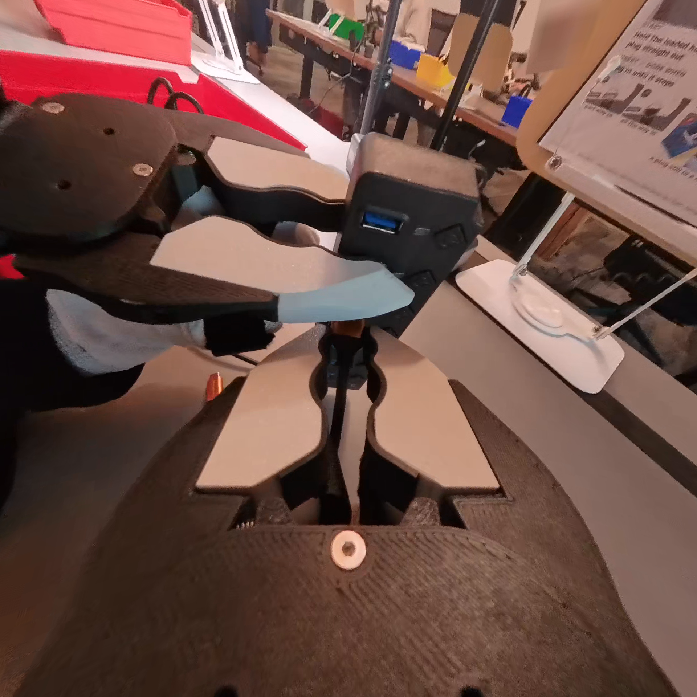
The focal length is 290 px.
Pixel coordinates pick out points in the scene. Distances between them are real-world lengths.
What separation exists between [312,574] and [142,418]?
207 mm

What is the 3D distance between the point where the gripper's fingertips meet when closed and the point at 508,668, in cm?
11.9

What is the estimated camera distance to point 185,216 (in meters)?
0.119

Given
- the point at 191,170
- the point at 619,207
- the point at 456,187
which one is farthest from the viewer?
the point at 619,207

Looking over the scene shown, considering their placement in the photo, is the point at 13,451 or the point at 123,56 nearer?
the point at 13,451

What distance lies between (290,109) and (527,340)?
33.24 inches

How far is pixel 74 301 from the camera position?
11.1cm

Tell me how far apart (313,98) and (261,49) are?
879mm

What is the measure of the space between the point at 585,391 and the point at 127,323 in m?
0.427

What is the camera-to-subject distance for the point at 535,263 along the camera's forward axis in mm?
2266

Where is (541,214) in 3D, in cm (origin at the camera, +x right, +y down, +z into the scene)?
(113.4, -79.0, 171.8)

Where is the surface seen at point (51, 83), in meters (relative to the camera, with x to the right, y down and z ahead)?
(-0.305, -0.272, 0.300)

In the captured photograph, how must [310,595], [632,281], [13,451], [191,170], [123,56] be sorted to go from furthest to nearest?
[632,281] > [123,56] > [13,451] > [191,170] > [310,595]

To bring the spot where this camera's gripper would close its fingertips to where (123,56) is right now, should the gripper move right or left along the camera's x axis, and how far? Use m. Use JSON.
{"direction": "left", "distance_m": 0.528}

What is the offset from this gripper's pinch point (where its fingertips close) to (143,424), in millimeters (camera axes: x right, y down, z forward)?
(-140, 60, 55)

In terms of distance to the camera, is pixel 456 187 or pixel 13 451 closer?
pixel 456 187

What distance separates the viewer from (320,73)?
3.901m

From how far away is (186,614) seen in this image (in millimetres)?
43

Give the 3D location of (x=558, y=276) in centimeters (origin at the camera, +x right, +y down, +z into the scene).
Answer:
(159.0, -54.5, 221.1)

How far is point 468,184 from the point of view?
0.299 ft

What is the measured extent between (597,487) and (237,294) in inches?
13.43

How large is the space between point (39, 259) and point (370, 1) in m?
4.095

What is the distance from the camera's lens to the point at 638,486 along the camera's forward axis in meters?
0.276

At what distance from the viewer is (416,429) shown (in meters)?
0.077

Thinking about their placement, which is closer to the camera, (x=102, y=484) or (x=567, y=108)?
(x=102, y=484)

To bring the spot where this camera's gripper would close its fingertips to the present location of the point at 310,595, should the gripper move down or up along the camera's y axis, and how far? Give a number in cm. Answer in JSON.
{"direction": "down", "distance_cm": 4.6}

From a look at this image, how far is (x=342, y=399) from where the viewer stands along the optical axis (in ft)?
0.473
